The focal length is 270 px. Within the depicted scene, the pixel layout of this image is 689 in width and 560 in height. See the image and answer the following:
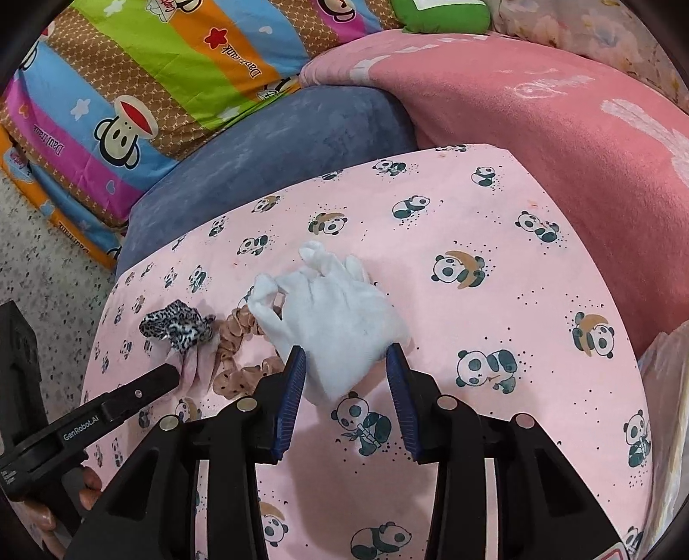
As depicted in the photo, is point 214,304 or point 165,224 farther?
point 165,224

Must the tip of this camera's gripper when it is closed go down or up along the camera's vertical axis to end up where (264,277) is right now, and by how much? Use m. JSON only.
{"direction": "up", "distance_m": 0.044}

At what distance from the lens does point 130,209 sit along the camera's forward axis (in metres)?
0.60

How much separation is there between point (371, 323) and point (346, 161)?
1.475 ft

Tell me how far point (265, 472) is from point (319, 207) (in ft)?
0.72

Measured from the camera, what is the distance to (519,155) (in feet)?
0.82

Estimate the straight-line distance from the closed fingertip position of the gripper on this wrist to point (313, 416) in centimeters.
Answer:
4.3

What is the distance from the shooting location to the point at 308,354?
0.13 metres

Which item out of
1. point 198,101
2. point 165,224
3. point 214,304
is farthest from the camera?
point 198,101

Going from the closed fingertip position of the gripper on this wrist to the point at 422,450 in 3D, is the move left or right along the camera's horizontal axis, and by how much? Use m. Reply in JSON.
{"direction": "right", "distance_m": 0.021}

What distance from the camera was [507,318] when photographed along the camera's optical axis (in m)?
0.13

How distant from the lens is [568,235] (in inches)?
5.62

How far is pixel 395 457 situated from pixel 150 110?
86.5 cm

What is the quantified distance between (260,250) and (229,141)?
53.4 centimetres

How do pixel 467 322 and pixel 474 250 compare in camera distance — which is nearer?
pixel 467 322

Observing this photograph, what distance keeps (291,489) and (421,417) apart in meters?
0.10

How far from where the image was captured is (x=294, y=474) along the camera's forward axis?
0.12 meters

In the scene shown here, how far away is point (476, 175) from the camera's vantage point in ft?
0.66

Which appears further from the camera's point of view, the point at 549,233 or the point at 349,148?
the point at 349,148

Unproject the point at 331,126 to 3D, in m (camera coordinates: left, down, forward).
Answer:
(0.028, -0.308, 0.435)

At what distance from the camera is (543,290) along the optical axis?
13.2cm

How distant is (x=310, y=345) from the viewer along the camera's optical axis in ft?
0.42

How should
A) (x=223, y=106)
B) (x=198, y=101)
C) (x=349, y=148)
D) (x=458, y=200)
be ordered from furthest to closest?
1. (x=223, y=106)
2. (x=198, y=101)
3. (x=349, y=148)
4. (x=458, y=200)

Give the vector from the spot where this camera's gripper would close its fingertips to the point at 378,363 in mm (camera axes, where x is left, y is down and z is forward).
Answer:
(-17, 5, 18)

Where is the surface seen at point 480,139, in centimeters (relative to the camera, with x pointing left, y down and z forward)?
(-19.1, -21.3, 30.0)

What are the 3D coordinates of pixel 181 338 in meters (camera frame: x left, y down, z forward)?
(0.117, 0.034, 0.163)

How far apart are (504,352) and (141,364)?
0.33 meters
